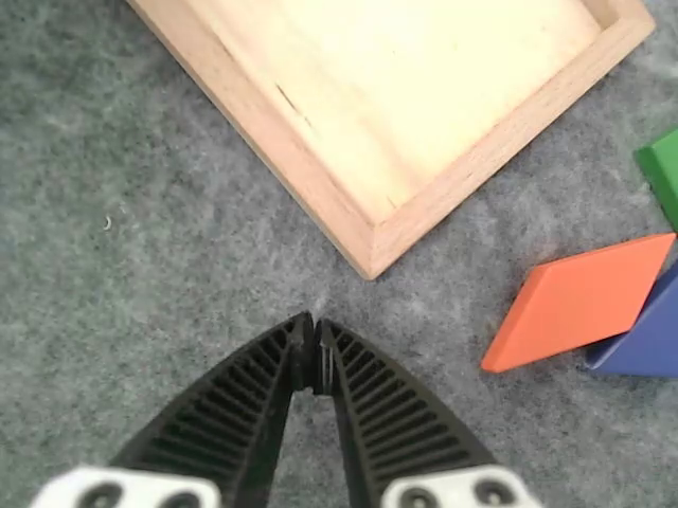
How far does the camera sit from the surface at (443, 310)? 14.4 centimeters.
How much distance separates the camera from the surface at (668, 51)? 16.2 centimeters.
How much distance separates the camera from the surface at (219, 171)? 13.5 centimeters.
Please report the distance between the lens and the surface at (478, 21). 14.9 centimeters.
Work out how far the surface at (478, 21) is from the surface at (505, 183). 5.0 centimeters.
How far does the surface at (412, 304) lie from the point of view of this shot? 14.2 centimeters.
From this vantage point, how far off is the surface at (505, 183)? 15.0 centimeters.
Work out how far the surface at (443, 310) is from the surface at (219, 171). 7.7 centimeters.
